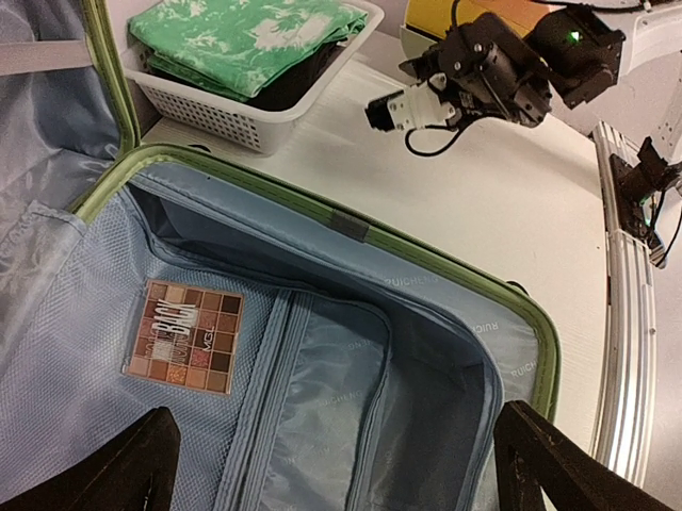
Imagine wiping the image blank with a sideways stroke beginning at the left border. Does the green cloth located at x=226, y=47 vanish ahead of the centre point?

yes

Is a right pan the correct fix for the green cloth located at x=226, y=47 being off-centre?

no

